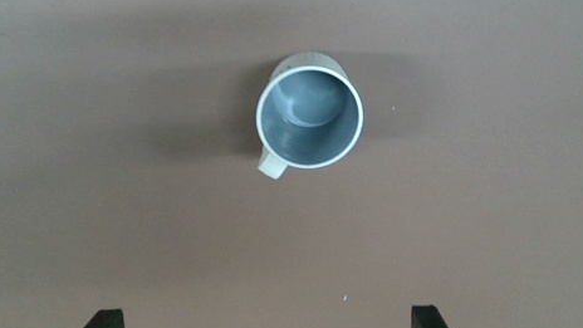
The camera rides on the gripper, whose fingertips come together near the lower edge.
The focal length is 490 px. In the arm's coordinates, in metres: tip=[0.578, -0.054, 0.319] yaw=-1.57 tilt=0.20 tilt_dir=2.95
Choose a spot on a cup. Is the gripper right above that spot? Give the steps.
Cup: pixel (308, 117)
Where the gripper would land: (299, 97)
Offset right in the picture ≈ 0.008 m
Offset up in the picture ≈ -0.019 m
Picture right, in the arm's axes = (cos(yaw), sin(yaw)) = (cos(-1.57), sin(-1.57)) = (0.001, -1.000)
Picture up, in the arm's axes = (-sin(yaw), cos(yaw)) = (1.000, 0.001)
Move = offset right × picture right + offset up × picture up = 0.008 × (0.001, -1.000) + (-0.019) × (1.000, 0.001) = (-0.019, -0.008) m
Target = tip + move = (0.578, -0.054) + (-0.019, -0.008) = (0.559, -0.062) m
Distance to move = √((-0.019)² + (-0.008)²) = 0.021 m
Lined up (within 0.02 m)? 0.021 ≥ 0.02, so no
